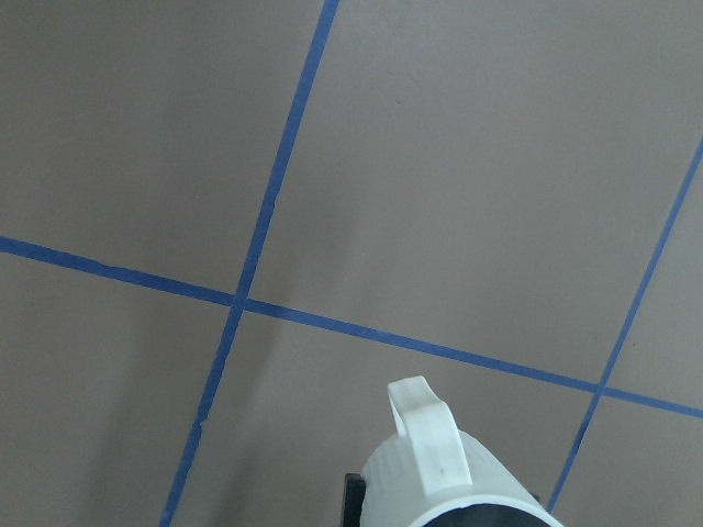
Depth to pixel (605, 506), please. (Unit: cm) Tell me briefly. About 58.4 cm from the camera.
Depth to pixel (603, 107), please. (Unit: cm) Tell me briefly. About 46.4 cm from the camera.
Depth to pixel (685, 492), please. (Unit: cm) Tell me briefly. About 62.8 cm from the camera.
Depth to pixel (626, 303), please. (Unit: cm) Tell me briefly. About 52.6 cm from the camera.
